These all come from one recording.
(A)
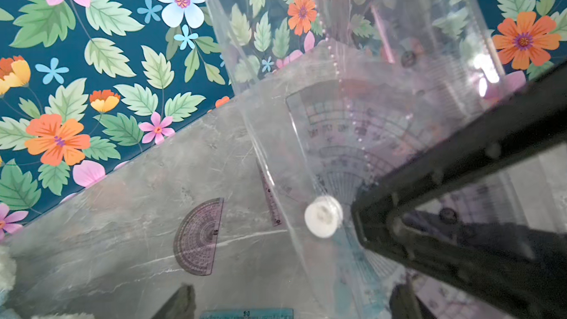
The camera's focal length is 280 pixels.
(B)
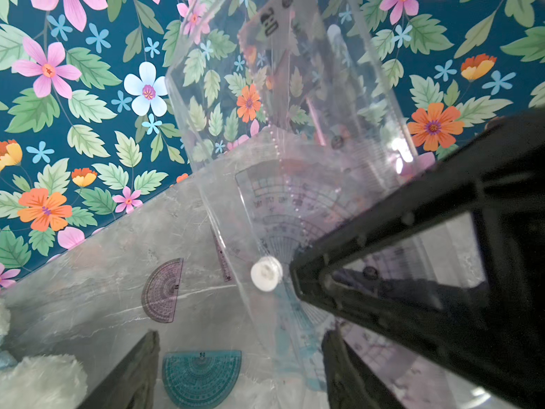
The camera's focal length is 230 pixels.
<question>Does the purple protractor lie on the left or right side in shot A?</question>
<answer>Left</answer>
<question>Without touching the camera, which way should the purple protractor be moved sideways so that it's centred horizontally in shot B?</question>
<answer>Right</answer>
